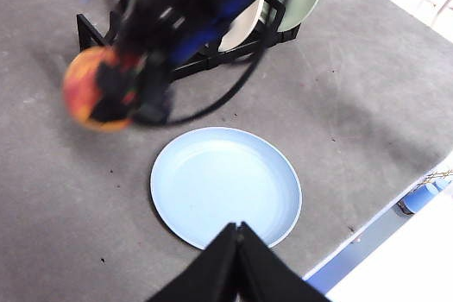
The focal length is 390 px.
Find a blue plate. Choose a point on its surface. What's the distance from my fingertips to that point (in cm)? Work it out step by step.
Where the fingertips would meet: pixel (239, 250), depth ~ 12.3 cm
Blue plate: pixel (217, 176), depth ~ 53.1 cm
Forward = object depth - fingertip depth = 53.1 - 12.3 = 40.8 cm
Right of the fingertips ~ -2.7 cm
Down from the fingertips ~ -0.2 cm
Total distance = sqrt(forward**2 + right**2 + down**2) = sqrt(40.8**2 + (-2.7)**2 + (-0.2)**2) = 40.9 cm
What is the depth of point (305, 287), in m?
0.086
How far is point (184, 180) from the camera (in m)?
0.516
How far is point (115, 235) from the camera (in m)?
0.456
